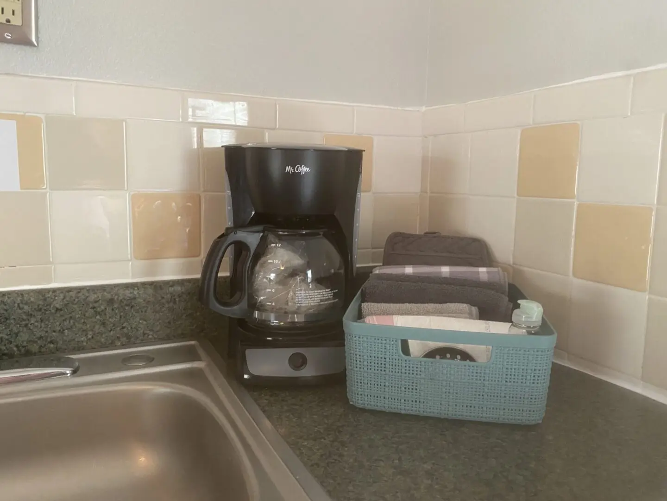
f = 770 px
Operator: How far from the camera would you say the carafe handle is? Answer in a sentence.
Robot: The carafe handle lies at roughly 37.8 in from the camera.
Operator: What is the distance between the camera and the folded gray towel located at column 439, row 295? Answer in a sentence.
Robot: The z-distance from the camera to the folded gray towel located at column 439, row 295 is 38.8 in.
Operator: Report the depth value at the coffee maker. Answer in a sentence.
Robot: The coffee maker appears at a camera distance of 40.0 in.
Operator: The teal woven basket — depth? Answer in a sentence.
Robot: From the look of it, the teal woven basket is 35.5 in from the camera.
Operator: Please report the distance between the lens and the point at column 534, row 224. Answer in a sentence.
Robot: From where the picture was taken, the point at column 534, row 224 is about 43.7 in away.
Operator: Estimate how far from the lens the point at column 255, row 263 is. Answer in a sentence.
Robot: The depth at the point at column 255, row 263 is 39.6 in.
